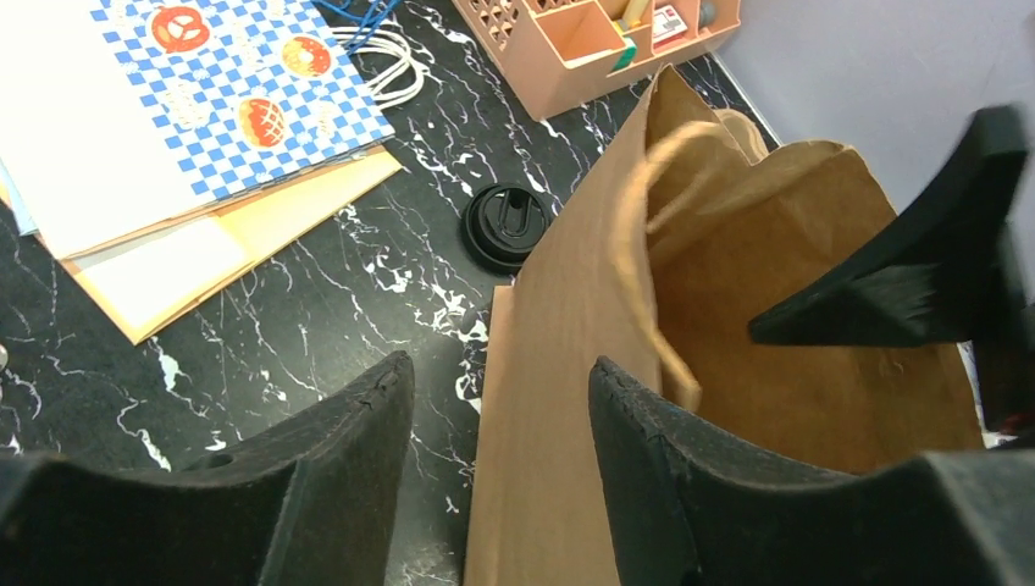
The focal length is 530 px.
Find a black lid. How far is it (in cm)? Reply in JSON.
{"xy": [508, 216], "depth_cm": 50.6}
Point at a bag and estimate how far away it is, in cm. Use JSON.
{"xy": [850, 412], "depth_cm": 27.2}
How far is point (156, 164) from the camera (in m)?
0.414
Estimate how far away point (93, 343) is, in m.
0.391
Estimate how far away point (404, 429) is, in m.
0.139
